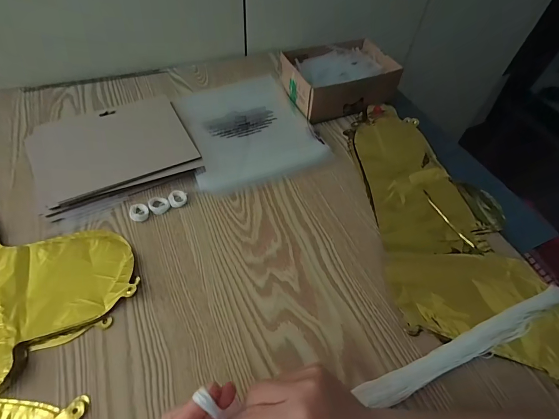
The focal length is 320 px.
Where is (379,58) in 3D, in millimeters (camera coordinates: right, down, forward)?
(190, -287, 607)

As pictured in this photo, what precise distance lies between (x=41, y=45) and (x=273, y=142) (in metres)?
0.476

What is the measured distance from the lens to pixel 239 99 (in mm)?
588

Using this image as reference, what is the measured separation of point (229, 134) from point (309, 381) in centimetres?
40.4

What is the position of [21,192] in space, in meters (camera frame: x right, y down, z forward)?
(-0.356, -0.023, 0.441)

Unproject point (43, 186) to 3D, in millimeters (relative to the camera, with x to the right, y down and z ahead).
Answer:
(-330, -32, 447)

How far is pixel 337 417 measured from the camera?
0.713 ft

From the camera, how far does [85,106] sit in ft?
1.851

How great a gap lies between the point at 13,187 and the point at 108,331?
26.9cm

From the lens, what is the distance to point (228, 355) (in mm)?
334

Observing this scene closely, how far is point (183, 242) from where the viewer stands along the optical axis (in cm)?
41.2

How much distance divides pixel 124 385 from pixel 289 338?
0.554 feet

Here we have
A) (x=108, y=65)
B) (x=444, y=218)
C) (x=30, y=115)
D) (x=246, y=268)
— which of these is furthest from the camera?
(x=108, y=65)

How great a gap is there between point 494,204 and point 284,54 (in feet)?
1.409

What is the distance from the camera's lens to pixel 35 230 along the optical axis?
408 millimetres

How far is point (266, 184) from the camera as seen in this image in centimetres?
47.8

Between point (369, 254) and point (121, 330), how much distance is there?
0.995 ft

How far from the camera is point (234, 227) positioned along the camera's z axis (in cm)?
43.1

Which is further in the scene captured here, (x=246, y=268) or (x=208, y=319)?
(x=246, y=268)

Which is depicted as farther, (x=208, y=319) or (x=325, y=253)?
(x=325, y=253)

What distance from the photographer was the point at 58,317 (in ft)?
1.119

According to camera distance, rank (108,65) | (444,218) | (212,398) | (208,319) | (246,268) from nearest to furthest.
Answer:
(212,398) → (208,319) → (246,268) → (444,218) → (108,65)

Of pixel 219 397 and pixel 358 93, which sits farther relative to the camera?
pixel 358 93
